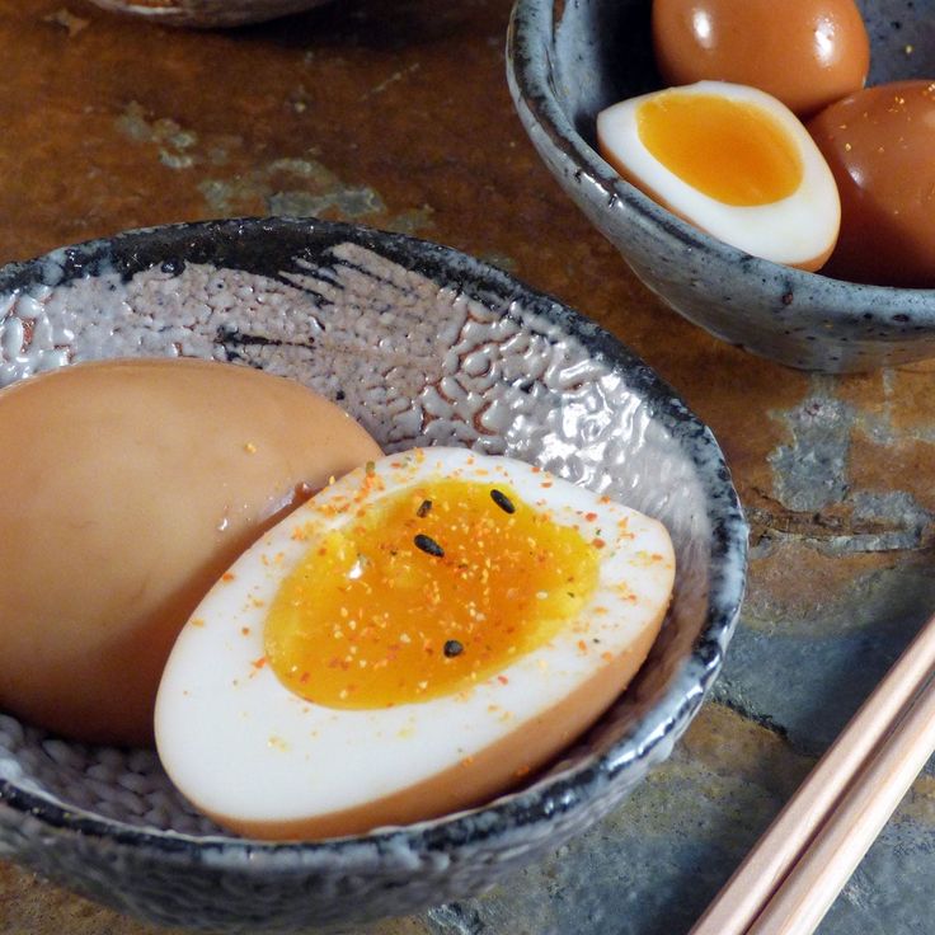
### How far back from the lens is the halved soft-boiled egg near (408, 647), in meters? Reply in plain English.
From the lens, the halved soft-boiled egg near (408, 647) is about 0.199 meters away.

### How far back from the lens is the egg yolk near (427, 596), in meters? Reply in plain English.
From the lens, the egg yolk near (427, 596) is about 0.204 meters away.

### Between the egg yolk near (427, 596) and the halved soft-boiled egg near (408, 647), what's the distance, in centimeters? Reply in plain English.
The estimated distance from the halved soft-boiled egg near (408, 647) to the egg yolk near (427, 596) is 0.7 centimeters.

